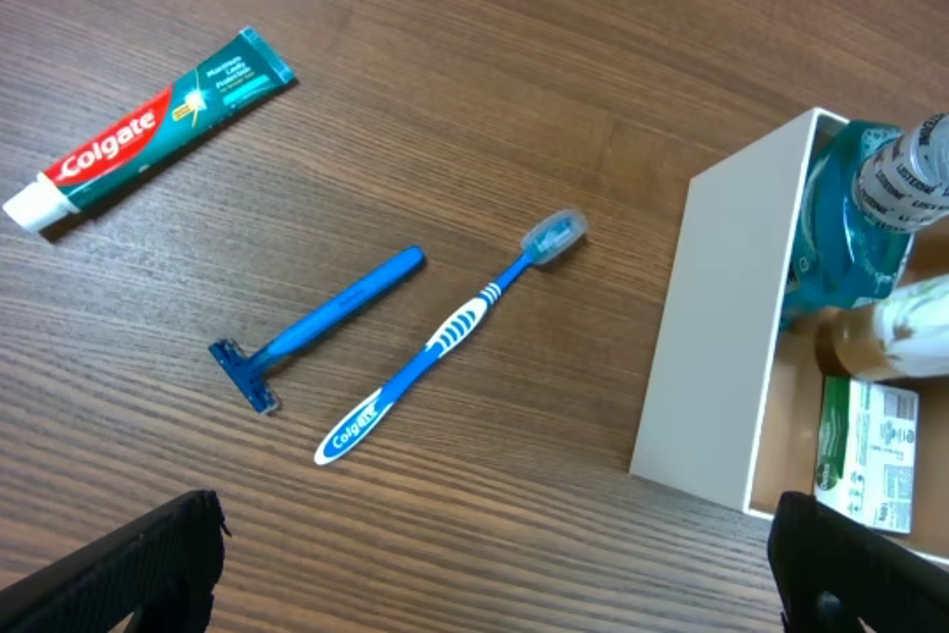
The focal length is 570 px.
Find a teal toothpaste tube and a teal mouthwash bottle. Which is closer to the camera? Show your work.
Teal toothpaste tube: pixel (246, 71), depth: about 28.7 cm
Teal mouthwash bottle: pixel (891, 178), depth: about 20.8 cm
Comparison: 20.8 < 28.7
Answer: teal mouthwash bottle
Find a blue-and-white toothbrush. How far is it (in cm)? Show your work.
Position in the image: (563, 227)
Endpoints: (315, 456), (578, 213)
Span in pixels = sqrt((578 - 315)^2 + (456 - 213)^2) = 358 px
True span: about 18.5 cm
Distance = focal length * true span / span in pixels = 570 * 18.5 / 358 = 29.5 cm
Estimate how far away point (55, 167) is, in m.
0.252
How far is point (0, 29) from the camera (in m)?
0.270
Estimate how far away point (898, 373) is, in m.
0.330
